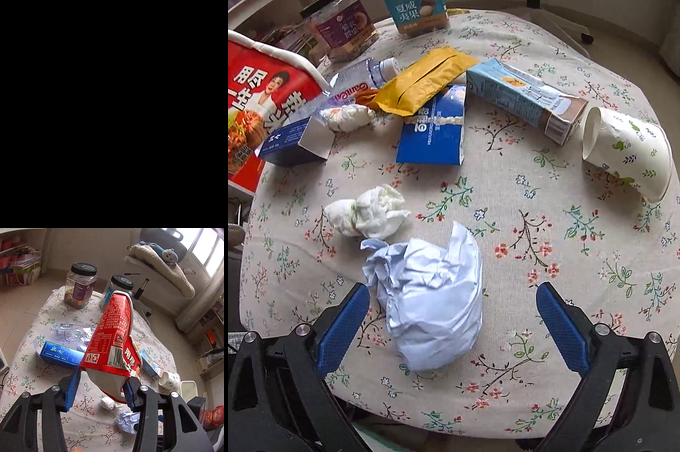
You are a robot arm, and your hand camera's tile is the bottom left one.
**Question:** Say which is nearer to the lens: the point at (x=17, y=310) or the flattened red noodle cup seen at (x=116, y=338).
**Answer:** The flattened red noodle cup seen at (x=116, y=338)

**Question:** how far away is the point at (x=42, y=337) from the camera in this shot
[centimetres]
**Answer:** 26.3 centimetres

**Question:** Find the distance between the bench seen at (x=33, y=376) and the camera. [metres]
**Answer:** 0.196 metres

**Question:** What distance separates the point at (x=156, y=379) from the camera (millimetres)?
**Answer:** 336 millimetres

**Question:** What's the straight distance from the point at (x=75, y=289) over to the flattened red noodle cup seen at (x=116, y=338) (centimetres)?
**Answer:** 31.9 centimetres

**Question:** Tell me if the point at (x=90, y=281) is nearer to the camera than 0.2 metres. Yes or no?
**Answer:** No

